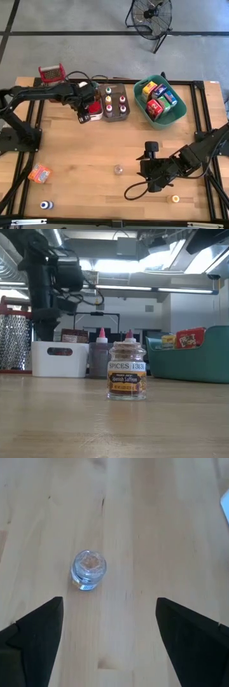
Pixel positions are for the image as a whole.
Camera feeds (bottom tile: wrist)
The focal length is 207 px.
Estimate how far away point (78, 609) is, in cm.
27.6
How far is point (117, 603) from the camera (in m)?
0.29
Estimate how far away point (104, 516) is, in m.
0.34
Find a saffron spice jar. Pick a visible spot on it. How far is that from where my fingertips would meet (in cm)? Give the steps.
Where the fingertips would meet: at (112, 606), depth ≈ 10.9 cm
Saffron spice jar: at (88, 569), depth ≈ 23.8 cm
Forward = object depth - fingertip depth = 23.8 - 10.9 = 12.9 cm
Right of the fingertips ≈ -1.5 cm
Down from the fingertips ≈ -2.1 cm
Straight-line distance = sqrt(forward^2 + right^2 + down^2) = sqrt(12.9^2 + (-1.5)^2 + (-2.1)^2) = 13.2 cm
